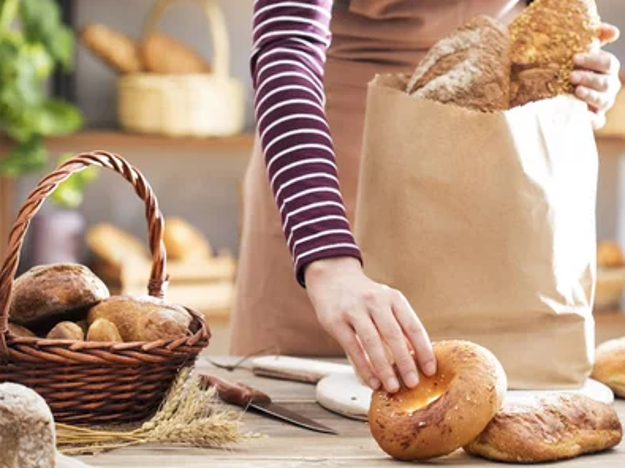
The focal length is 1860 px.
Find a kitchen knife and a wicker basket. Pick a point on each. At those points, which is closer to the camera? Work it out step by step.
Kitchen knife: at (260, 403), depth ≈ 202.8 cm
Wicker basket: at (184, 89), depth ≈ 434.5 cm
Compare the depths: 202.8 < 434.5
Closer: kitchen knife
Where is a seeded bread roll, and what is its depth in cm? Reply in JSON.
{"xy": [551, 43], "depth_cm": 207.9}
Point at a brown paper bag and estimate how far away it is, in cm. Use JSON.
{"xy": [486, 225], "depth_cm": 199.9}
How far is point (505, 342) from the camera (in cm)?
204.7
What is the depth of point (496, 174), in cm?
199.0
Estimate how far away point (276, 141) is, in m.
2.013
